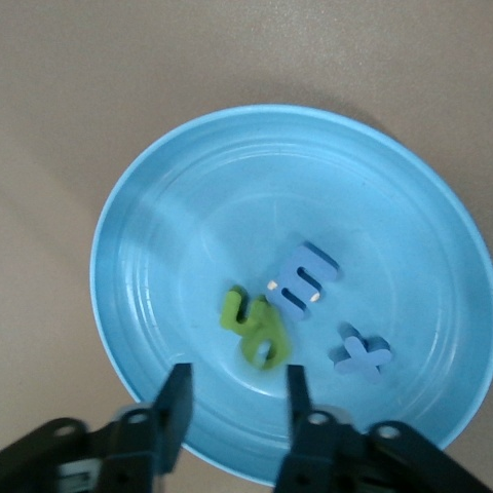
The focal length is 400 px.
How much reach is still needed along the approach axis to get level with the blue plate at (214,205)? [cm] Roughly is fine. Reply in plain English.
The approach-axis offset between the TCP and the blue plate at (214,205) is 4 cm.
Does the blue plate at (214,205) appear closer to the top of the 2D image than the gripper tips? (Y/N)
Y.
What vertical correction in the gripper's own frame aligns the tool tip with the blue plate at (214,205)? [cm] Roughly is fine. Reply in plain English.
The TCP, moving up or down in the end effector's frame to center on the blue plate at (214,205), needs to go 8 cm up.
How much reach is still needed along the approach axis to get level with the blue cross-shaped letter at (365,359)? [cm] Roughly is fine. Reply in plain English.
The approach-axis offset between the TCP and the blue cross-shaped letter at (365,359) is 4 cm.
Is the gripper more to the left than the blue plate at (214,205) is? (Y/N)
N
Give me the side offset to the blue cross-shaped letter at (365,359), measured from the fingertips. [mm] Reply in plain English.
The side offset from the fingertips to the blue cross-shaped letter at (365,359) works out to 63 mm right.
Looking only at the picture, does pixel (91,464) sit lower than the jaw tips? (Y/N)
Y.
